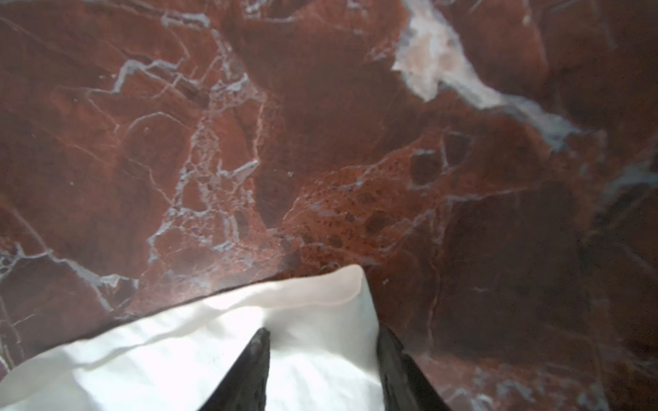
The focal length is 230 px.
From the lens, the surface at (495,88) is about 77 mm away.
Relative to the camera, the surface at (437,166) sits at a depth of 83 mm.
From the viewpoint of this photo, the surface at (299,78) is 83 mm away.
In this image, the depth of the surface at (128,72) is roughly 90 mm.
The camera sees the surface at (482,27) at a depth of 75 mm.
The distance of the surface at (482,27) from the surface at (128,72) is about 128 mm.
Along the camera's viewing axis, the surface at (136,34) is 87 mm out.
